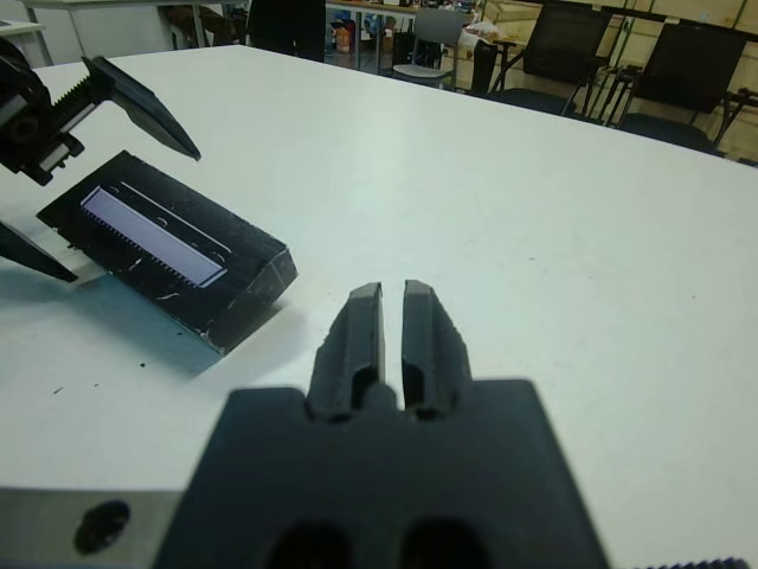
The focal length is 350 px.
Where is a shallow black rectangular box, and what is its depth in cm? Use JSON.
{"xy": [214, 272], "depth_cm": 15.2}
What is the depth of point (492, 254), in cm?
24.2
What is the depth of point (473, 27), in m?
2.407
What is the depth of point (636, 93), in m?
2.043
